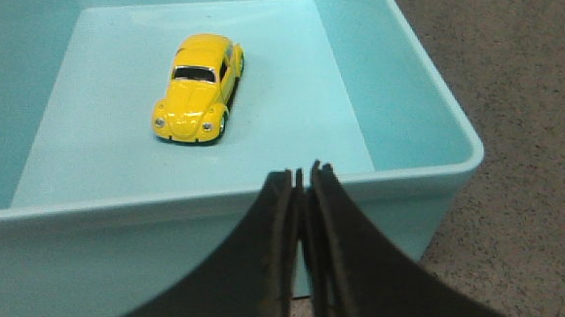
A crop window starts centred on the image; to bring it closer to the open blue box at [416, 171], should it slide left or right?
right
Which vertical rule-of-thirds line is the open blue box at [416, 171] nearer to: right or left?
right
